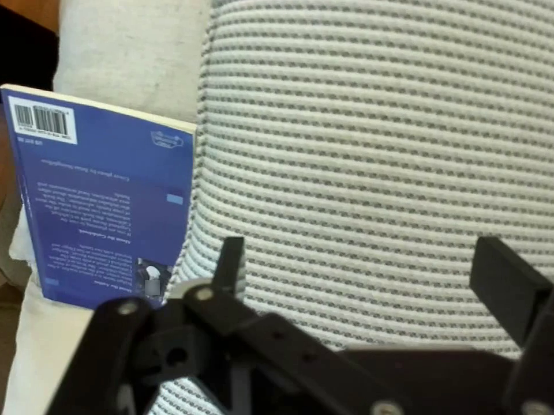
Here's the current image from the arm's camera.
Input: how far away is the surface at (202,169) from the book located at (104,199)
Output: 14.1 centimetres
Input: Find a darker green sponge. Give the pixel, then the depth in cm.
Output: no darker green sponge in this image
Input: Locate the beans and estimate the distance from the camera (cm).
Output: not found
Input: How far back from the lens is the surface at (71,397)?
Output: 7.7 centimetres
